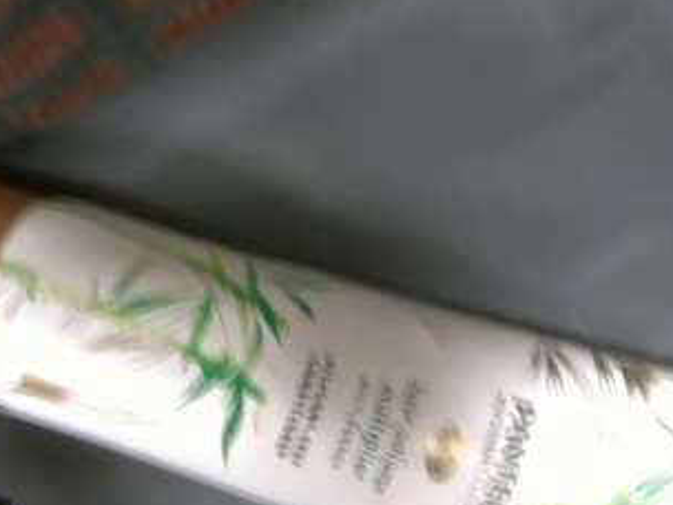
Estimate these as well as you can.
Prompt: What is the distance between the camera and the point at <552, 277>? Roughly is fine.
Response: 20 cm

Prompt: What depth would a depth sensor at the camera report for the point at <585, 353>? Roughly is fine.
Response: 18 cm

Prompt: Determine whether the point at <151, 300> or the point at <574, 193> is closer to the camera.
Response: The point at <151, 300>

